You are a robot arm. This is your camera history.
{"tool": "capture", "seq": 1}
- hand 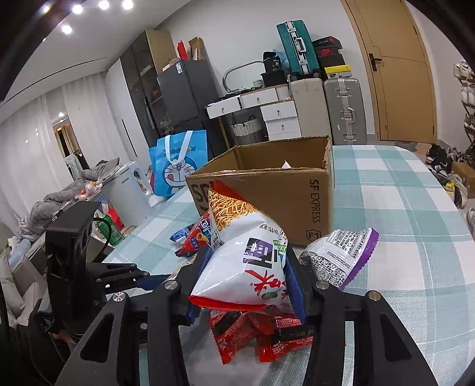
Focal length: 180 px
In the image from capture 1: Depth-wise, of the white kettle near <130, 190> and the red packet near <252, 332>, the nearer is the red packet.
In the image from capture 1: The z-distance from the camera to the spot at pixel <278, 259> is 0.099 metres.
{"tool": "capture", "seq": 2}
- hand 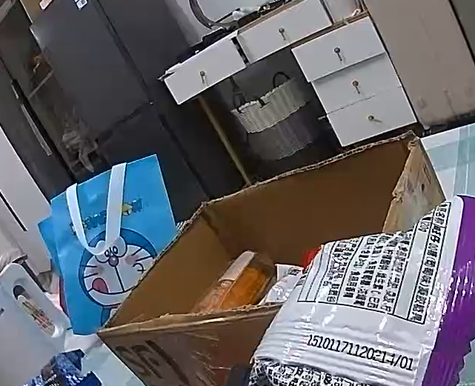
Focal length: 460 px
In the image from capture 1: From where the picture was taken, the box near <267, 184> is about 0.202 metres away.
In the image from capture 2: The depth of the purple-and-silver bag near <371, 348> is 0.093 metres.
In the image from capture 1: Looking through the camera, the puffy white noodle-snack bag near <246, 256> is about 0.093 metres away.
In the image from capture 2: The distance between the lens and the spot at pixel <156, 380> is 0.292 metres.
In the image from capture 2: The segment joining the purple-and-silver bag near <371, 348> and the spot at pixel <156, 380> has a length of 0.237 metres.
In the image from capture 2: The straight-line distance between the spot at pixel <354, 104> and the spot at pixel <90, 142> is 1.601 metres.
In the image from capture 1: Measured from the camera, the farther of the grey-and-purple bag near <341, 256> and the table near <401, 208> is the table.
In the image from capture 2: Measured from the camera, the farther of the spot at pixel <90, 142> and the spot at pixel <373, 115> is the spot at pixel <90, 142>.
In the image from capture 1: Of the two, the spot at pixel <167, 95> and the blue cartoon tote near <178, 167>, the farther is the spot at pixel <167, 95>.
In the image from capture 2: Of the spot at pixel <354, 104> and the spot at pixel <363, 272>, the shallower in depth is the spot at pixel <363, 272>.
